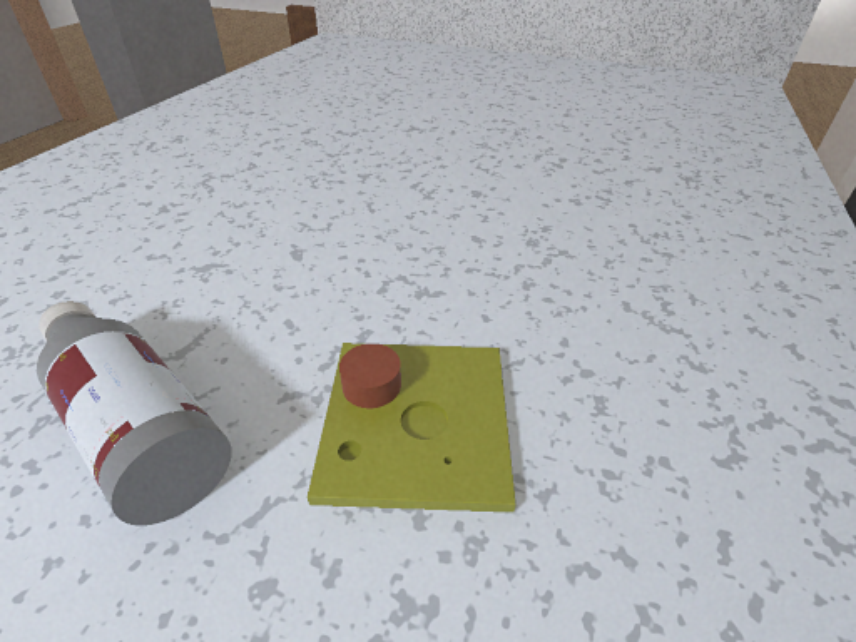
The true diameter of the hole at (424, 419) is 1.1 inches.
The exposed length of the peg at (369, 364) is 0.7 inches.
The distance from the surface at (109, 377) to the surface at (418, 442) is 6.4 inches.
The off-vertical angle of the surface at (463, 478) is 90 deg.
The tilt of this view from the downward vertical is 49 deg.
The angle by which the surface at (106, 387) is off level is 8 deg.
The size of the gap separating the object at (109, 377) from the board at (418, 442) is 1.7 inches.
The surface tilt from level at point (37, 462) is 0 deg.
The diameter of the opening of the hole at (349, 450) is 0.5 inches.
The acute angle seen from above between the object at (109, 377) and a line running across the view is 45 deg.
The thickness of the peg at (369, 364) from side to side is 1.4 inches.
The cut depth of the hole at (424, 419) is 0.2 inches.
